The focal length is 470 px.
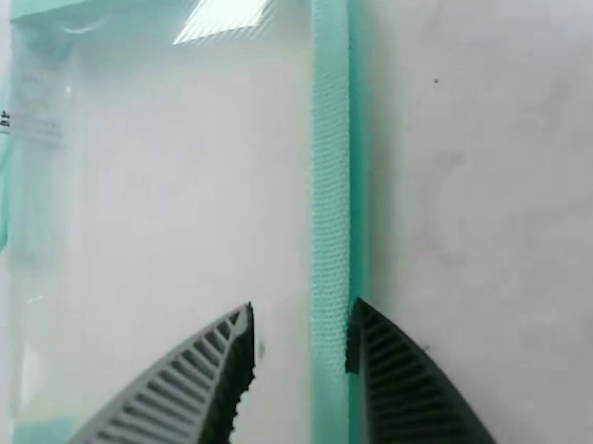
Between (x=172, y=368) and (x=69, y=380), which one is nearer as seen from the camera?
(x=172, y=368)

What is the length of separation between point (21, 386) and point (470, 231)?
0.207 meters

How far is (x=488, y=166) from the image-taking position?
5.14 inches

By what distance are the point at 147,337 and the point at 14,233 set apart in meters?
0.086

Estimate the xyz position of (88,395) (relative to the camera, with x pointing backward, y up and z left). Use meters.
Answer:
(-0.194, -0.072, 0.086)

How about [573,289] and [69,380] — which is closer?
[573,289]

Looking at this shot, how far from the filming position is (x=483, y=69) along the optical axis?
0.434 ft

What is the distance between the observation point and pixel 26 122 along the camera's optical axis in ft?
0.681

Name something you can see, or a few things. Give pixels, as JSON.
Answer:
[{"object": "clear pouch", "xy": [157, 192]}]

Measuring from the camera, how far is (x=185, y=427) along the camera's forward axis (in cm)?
8.5

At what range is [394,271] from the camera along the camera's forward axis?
0.140m

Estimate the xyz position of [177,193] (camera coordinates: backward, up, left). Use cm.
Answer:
(-17.7, 1.1, 4.5)

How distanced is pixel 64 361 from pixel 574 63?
212mm

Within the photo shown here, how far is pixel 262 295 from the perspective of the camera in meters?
0.159

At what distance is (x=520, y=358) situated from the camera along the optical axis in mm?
125

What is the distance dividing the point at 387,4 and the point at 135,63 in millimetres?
100

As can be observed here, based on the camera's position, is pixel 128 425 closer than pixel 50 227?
Yes

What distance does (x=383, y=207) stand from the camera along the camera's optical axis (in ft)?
0.469
